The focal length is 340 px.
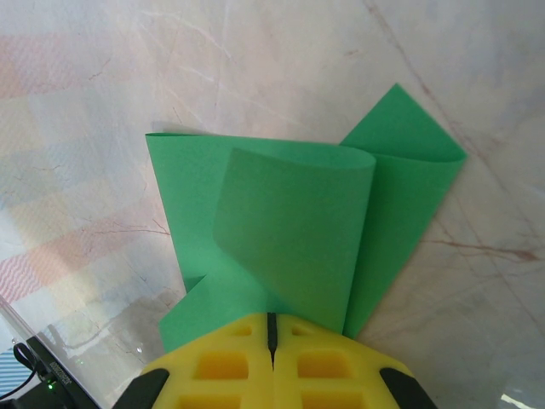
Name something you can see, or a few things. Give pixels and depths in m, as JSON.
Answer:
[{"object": "folded green paper", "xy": [289, 230], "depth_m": 0.075}]

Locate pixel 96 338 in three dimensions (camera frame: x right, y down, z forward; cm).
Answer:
(-12.1, 9.3, 23.3)

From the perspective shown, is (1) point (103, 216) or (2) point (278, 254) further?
(1) point (103, 216)

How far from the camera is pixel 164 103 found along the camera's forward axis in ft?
0.284

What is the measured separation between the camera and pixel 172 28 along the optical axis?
0.075m

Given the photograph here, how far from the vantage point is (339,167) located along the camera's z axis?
6.1 centimetres

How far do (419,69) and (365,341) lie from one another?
0.057 meters

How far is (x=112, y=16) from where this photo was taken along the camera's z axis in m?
0.086

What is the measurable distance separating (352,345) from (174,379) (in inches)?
1.45

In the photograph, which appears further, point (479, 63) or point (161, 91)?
point (161, 91)

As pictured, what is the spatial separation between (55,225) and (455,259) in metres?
0.201

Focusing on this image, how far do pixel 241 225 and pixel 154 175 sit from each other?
37 mm

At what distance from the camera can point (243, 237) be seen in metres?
0.086

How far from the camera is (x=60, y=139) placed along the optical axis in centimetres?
13.7

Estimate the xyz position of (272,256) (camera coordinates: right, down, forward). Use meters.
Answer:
(0.001, 0.012, 0.082)

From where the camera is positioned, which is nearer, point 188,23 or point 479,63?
point 479,63

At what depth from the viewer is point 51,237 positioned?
0.663 feet

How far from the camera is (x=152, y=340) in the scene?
0.162 m
